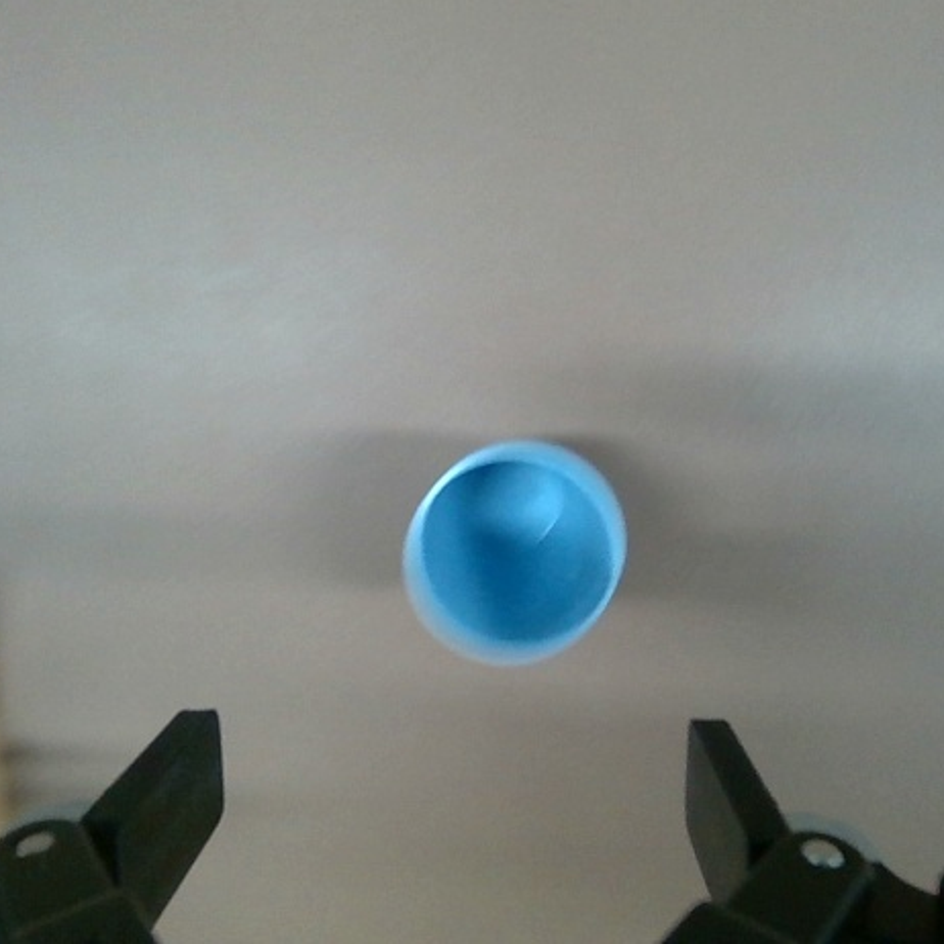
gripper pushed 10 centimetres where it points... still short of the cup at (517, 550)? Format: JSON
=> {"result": true}
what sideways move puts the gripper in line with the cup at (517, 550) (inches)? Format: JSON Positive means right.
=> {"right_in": 0.6}
